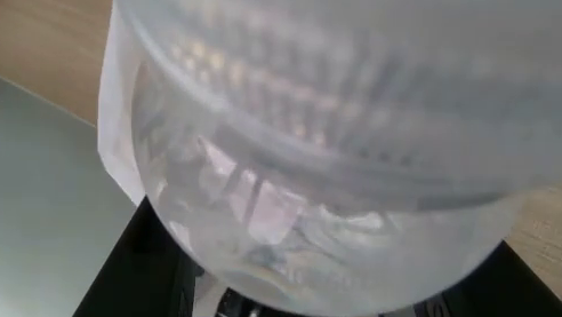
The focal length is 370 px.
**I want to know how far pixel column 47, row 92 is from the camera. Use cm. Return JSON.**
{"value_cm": 48.2}

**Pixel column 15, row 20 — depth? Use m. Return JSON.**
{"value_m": 0.517}

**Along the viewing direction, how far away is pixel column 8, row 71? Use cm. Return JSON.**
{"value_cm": 50.8}

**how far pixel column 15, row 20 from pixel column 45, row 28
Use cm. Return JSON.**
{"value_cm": 6.7}

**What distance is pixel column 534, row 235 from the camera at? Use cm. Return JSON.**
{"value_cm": 31.5}

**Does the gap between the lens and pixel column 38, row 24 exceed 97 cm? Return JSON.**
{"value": false}

